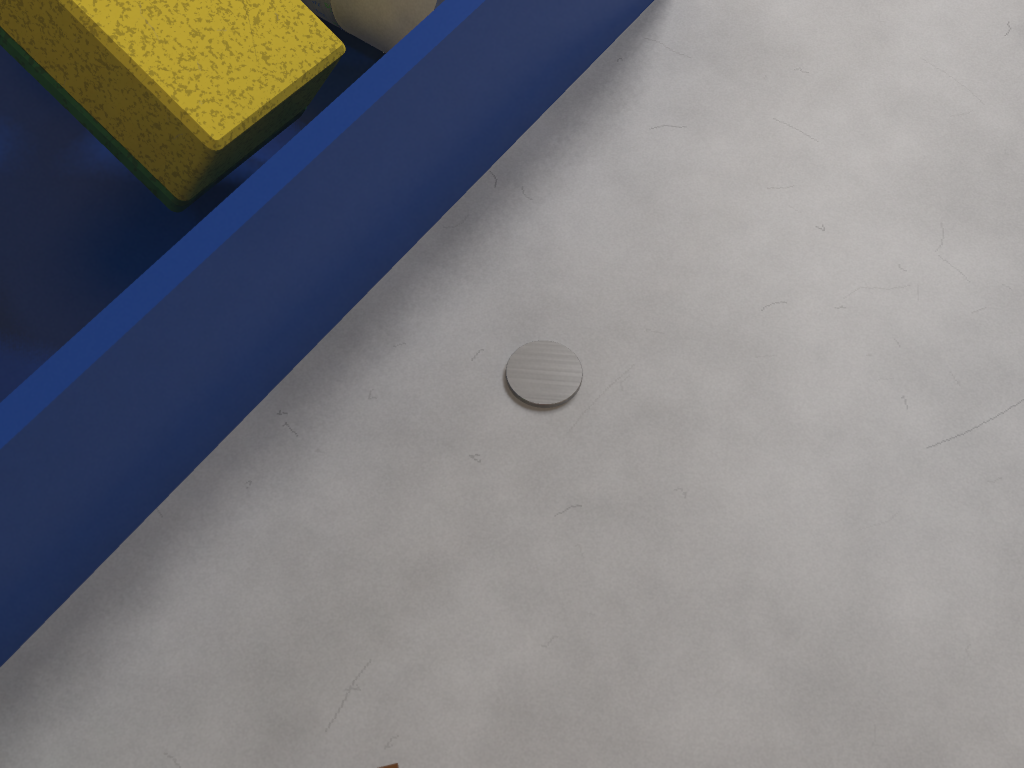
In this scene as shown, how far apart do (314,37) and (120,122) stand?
6.2cm

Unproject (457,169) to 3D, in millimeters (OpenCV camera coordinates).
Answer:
(-17, -68, 435)

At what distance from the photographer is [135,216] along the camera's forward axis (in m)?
0.437

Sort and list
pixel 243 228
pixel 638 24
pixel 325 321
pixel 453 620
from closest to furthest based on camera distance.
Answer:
pixel 243 228 < pixel 453 620 < pixel 325 321 < pixel 638 24

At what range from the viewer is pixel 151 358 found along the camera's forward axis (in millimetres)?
342

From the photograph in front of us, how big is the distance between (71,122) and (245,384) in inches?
5.16

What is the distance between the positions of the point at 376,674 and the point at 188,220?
0.164 m

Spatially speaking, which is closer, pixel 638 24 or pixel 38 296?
pixel 38 296

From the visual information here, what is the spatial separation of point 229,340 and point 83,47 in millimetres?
91

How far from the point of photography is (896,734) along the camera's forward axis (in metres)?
0.356

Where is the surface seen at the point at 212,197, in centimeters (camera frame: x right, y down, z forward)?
(-9.7, -6.0, 44.2)

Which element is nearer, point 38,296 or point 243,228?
point 243,228

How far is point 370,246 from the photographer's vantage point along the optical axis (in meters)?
0.412

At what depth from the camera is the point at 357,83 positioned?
372mm

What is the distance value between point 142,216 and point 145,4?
79mm

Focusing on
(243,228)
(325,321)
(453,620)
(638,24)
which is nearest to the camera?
(243,228)

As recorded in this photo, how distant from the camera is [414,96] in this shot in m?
0.386

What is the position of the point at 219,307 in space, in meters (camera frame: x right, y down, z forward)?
(-0.076, -0.020, 0.357)

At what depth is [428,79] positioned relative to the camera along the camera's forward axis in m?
0.387

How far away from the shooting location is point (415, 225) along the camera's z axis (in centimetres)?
43.1

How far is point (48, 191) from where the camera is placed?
1.450ft

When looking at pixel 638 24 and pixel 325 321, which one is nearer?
pixel 325 321

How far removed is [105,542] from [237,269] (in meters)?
0.084
